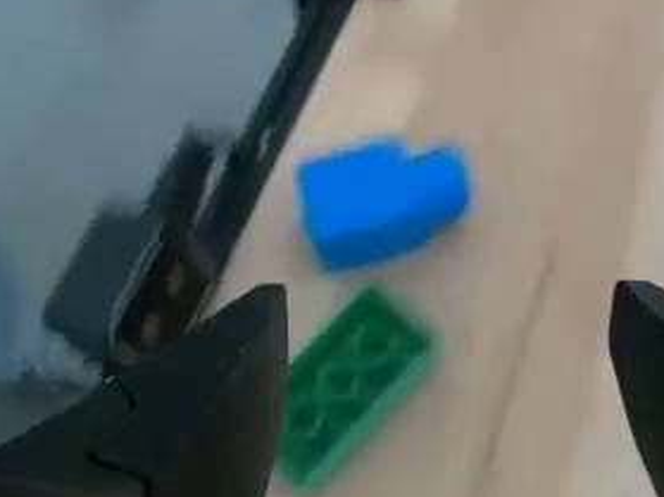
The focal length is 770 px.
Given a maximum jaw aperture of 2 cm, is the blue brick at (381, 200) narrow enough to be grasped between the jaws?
No
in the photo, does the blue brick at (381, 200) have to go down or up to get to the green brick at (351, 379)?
Down
